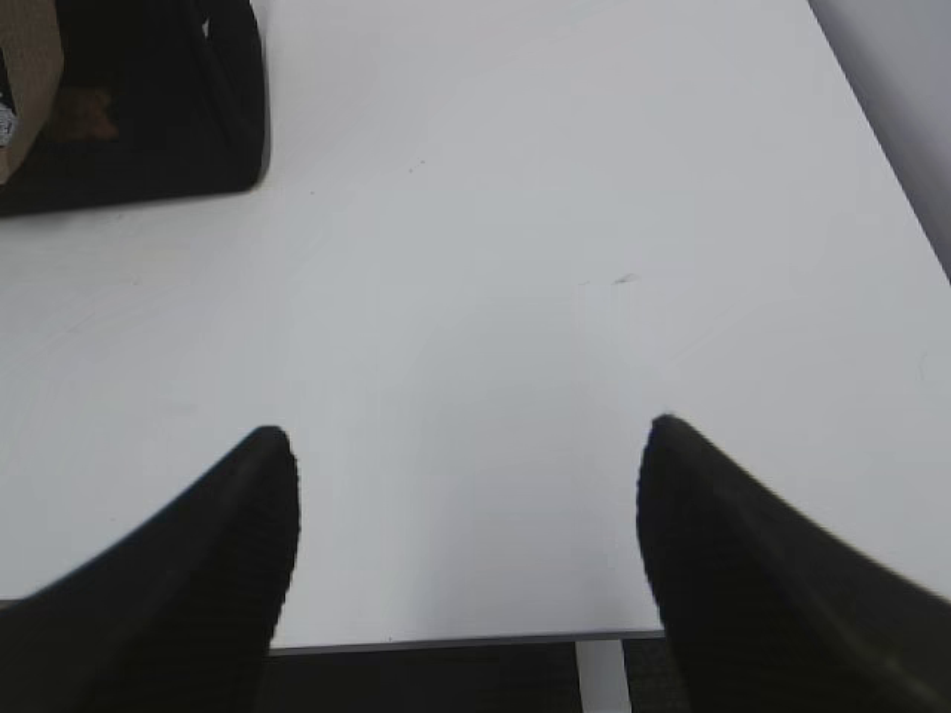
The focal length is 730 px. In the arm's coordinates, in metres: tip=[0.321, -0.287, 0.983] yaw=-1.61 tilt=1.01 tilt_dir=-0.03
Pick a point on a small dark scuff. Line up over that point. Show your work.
Small dark scuff: at (624, 278)
Where the gripper would land: (476, 693)
Gap right in the image ~ 0.085 m
Gap up in the image ~ 0.197 m
Image right, in the arm's axes = (cos(yaw), sin(yaw)) = (cos(-1.61), sin(-1.61)) = (-0.039, -0.999)
Image up, in the arm's axes = (-sin(yaw), cos(yaw)) = (0.999, -0.039)
Move = gap right * image right + gap up * image up = 0.085 * (-0.039, -0.999) + 0.197 * (0.999, -0.039) = (0.193, -0.093) m
Target = tip + move = (0.321, -0.287) + (0.193, -0.093) = (0.514, -0.380) m
Length of the move = sqrt(0.193**2 + (-0.093)**2) = 0.214 m
Lined up before moving (within 0.02 m)? 0.214 >= 0.02, so no
